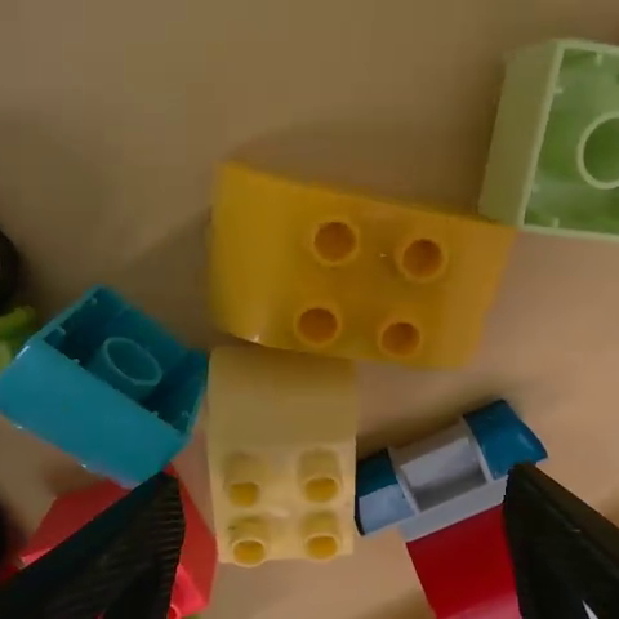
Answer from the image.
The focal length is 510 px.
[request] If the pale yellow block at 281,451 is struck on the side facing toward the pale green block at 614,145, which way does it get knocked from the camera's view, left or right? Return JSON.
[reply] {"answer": "left"}
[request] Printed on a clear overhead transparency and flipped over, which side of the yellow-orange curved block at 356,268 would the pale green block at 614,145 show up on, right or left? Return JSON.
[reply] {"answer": "left"}
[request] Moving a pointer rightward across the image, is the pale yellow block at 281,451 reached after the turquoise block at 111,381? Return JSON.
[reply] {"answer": "yes"}
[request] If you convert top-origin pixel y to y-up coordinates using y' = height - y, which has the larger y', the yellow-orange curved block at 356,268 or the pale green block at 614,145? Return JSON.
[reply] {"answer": "the pale green block"}
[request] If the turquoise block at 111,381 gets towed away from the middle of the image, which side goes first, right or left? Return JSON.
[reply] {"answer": "left"}
